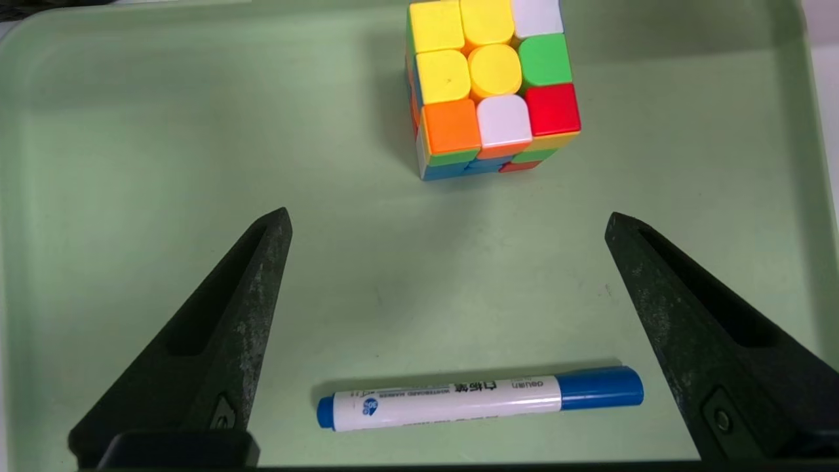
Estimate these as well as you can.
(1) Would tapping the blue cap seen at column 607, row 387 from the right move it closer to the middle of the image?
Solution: yes
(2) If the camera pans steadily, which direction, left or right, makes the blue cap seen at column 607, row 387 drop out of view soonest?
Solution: left
